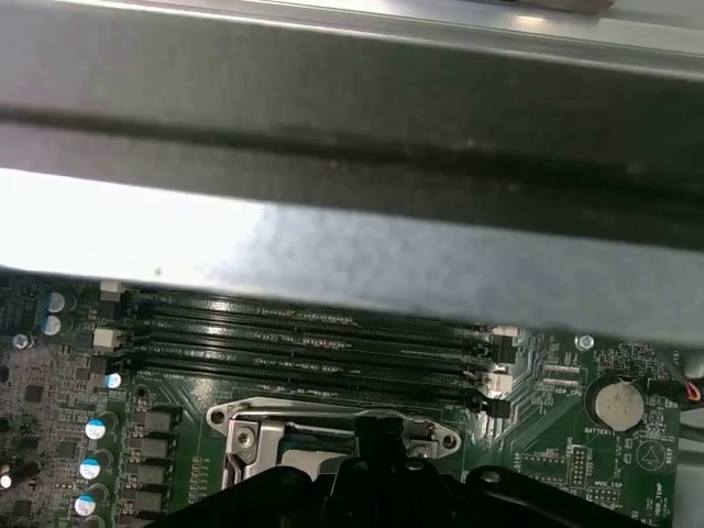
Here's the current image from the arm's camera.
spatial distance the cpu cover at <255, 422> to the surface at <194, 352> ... 37 mm.
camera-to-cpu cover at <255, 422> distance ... 171 mm.
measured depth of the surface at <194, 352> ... 175 mm.
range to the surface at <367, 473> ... 108 mm.
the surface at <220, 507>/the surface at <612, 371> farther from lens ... The surface at <612, 371>.
